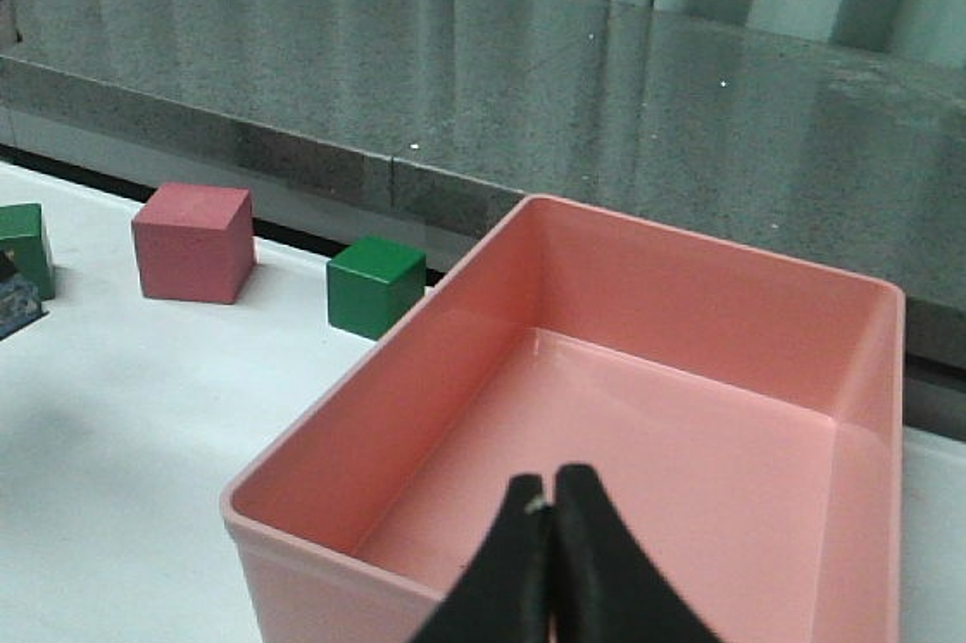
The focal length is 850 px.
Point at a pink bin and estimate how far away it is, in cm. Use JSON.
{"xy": [721, 374], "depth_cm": 56.3}
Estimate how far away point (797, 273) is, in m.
0.512
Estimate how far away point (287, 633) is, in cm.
32.9
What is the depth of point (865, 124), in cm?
80.2
